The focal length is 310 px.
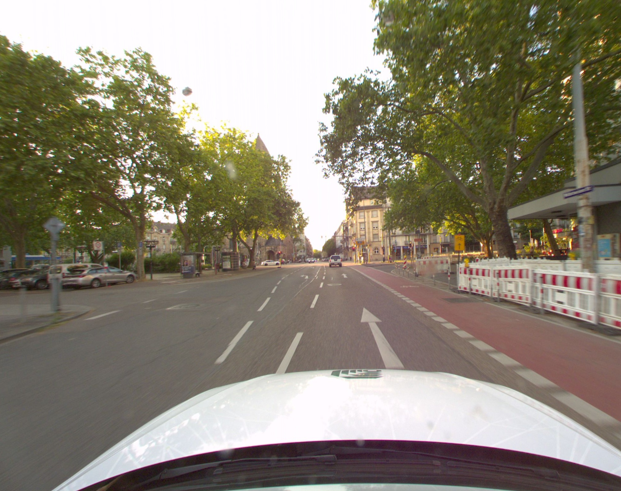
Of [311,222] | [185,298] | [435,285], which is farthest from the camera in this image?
[311,222]

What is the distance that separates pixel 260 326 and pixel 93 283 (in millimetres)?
21501

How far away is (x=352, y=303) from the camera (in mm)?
9565

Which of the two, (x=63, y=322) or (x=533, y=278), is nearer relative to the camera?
(x=533, y=278)

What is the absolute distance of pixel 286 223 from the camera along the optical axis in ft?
172

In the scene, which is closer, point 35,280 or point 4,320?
point 4,320

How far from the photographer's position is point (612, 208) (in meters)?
9.79

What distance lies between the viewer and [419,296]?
34.9 ft

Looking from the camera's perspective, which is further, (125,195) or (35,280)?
(125,195)

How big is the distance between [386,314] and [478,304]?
3.12 meters

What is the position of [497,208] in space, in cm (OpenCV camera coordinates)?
(1027, -203, 1561)

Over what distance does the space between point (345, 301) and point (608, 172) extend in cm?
1064

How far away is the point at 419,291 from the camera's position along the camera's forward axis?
39.4 feet

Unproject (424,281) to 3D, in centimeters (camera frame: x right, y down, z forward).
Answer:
(651, 200, 1671)

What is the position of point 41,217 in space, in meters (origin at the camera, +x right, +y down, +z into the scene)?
(-31.11, -3.23, 41.09)

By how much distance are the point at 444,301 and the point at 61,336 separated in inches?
379

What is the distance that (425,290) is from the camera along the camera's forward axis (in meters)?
12.3

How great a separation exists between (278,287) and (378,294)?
560 cm

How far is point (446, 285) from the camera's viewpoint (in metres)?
14.2

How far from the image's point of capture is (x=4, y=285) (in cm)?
2834

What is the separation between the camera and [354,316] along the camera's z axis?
24.8ft

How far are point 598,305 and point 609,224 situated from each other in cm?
724

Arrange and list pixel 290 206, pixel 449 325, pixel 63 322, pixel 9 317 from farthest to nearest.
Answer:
pixel 290 206 → pixel 9 317 → pixel 63 322 → pixel 449 325
